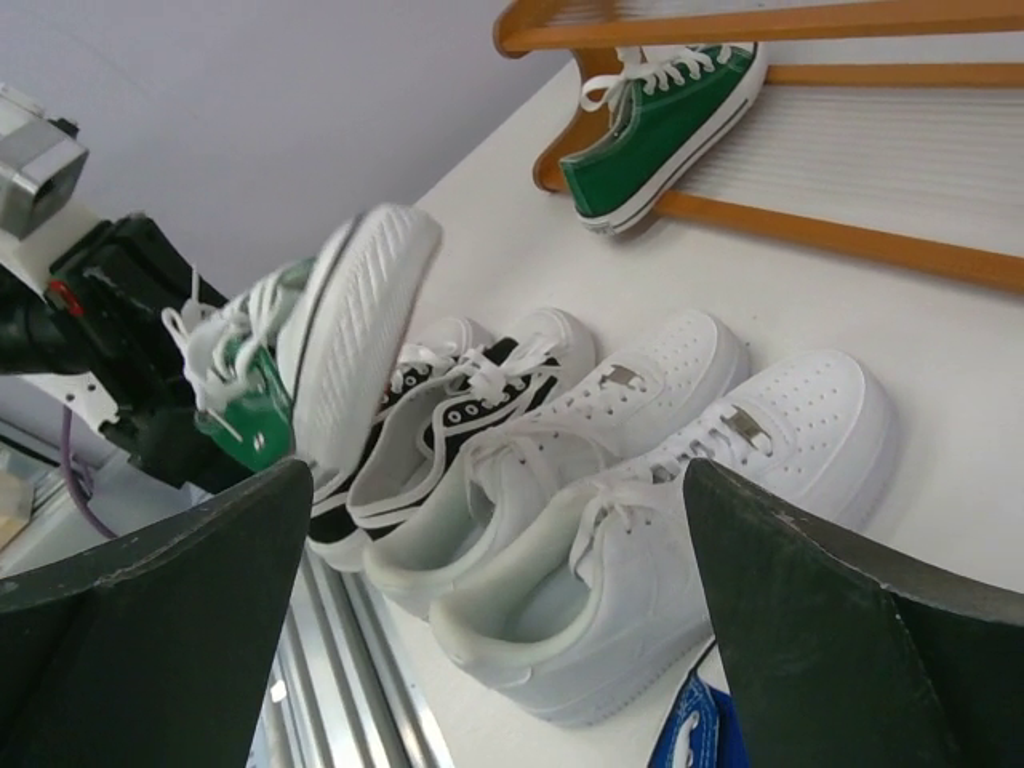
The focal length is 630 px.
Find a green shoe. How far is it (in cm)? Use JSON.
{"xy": [677, 104], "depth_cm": 53.4}
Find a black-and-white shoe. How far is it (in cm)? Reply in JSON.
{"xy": [428, 359], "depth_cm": 52.2}
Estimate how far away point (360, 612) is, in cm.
50.1
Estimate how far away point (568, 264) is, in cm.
60.8
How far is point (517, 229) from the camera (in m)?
0.688
